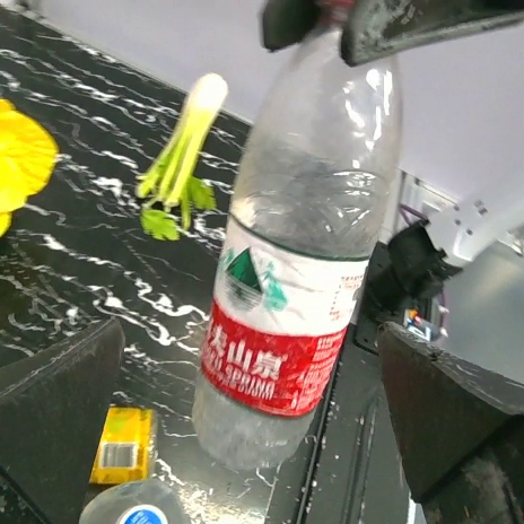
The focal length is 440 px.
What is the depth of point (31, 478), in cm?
9.0
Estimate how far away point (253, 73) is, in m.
0.784
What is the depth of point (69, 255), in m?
0.548
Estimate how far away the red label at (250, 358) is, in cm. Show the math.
Real span ≈ 5.8 cm
Edges: (203, 347), (329, 377)
Span in the image = √((329 - 203)² + (377 - 347)²) = 130 px
Distance from the camera = focal length × real span / span in the image = 440 × 5.8 / 130 = 19.6 cm
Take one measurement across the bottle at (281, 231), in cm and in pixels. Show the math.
Real span ≈ 5.6 cm
Edges: (230, 217), (369, 256)
Span in the image = √((369 - 230)² + (256 - 217)²) = 144 px
